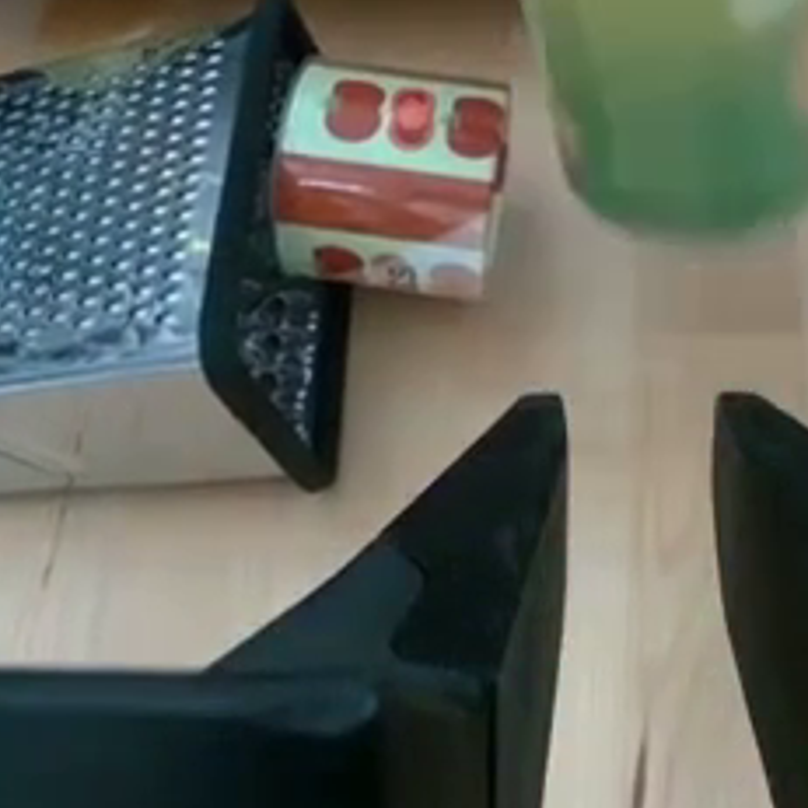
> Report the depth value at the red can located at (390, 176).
29.6cm or so.
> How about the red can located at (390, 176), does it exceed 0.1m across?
no
